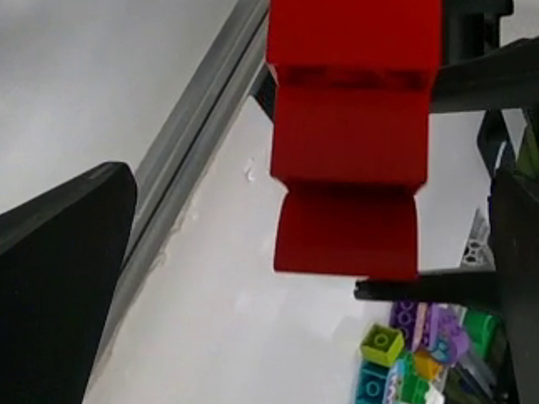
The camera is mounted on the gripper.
Operator: What is the Euclidean distance from the gripper fingertips to the red lego at (352, 52)? (Unit: inches) Number only.
Robot: 1.5
